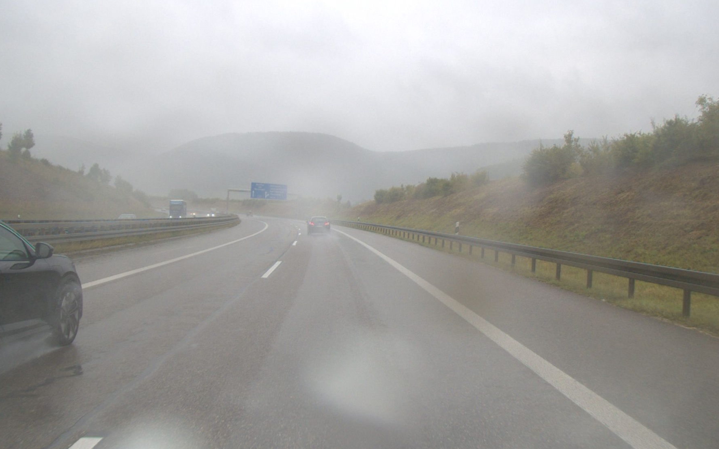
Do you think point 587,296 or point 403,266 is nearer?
point 587,296

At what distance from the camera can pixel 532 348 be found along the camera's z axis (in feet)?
25.5

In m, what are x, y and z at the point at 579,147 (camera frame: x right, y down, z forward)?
(14.01, -4.65, 41.70)

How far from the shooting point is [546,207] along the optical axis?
35135 millimetres

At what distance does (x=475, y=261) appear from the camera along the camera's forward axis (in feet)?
77.5

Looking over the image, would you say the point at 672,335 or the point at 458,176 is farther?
the point at 458,176

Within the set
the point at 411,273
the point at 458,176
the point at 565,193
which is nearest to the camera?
the point at 411,273

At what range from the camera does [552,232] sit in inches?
1182

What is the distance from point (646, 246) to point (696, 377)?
1533 cm

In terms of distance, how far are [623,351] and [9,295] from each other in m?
6.63

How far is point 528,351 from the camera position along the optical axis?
25.3 feet

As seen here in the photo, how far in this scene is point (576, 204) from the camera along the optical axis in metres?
32.1

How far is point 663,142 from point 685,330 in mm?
21693

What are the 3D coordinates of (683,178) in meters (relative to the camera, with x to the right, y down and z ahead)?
(12.30, -1.68, 24.92)

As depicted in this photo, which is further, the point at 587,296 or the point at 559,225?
the point at 559,225

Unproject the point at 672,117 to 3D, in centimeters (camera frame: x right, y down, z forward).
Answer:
(1370, -446, 2868)

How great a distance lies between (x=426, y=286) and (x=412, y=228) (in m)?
47.5

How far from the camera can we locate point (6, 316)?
5.78 meters

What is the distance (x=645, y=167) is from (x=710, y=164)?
5598mm

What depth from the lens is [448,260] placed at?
916 inches

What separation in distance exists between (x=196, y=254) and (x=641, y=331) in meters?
20.4

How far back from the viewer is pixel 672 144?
28526mm

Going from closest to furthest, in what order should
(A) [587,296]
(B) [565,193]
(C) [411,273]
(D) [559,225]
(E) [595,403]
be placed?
1. (E) [595,403]
2. (A) [587,296]
3. (C) [411,273]
4. (D) [559,225]
5. (B) [565,193]
